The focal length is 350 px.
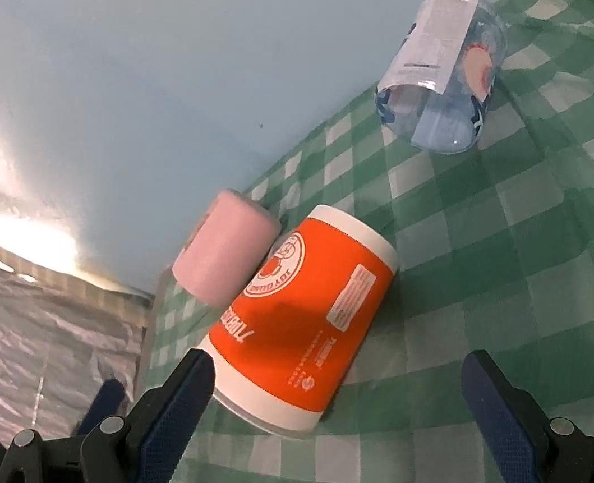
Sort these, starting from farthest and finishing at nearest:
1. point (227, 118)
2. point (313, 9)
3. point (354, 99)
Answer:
point (227, 118), point (354, 99), point (313, 9)

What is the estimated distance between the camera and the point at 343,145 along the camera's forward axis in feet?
1.03

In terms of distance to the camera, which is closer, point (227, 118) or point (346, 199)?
point (346, 199)

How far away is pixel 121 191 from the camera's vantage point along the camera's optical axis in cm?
48.8

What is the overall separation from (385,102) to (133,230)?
0.51m

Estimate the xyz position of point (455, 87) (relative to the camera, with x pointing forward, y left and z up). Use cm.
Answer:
(15.4, -7.9, 8.2)

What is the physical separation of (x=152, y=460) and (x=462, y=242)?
0.17 meters

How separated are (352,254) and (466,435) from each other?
105 millimetres

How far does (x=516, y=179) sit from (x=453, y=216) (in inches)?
1.67

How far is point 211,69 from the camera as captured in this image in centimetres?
33.3

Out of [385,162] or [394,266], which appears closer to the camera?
[394,266]

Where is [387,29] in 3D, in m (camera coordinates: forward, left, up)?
(0.284, -0.081, 0.209)

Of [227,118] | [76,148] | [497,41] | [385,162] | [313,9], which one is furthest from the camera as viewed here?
[76,148]

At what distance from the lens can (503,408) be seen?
2.75 inches

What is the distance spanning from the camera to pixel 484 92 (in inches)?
6.34

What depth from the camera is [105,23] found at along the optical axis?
0.28m

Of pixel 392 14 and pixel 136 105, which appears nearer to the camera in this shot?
pixel 392 14

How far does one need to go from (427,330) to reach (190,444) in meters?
0.28

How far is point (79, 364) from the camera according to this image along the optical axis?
0.62 metres

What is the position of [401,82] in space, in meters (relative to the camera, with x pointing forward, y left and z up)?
(0.163, -0.053, 0.085)

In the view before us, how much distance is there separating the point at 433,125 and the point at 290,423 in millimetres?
190

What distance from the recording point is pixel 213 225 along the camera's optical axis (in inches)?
11.69

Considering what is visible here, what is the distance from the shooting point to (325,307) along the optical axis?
16.9 centimetres
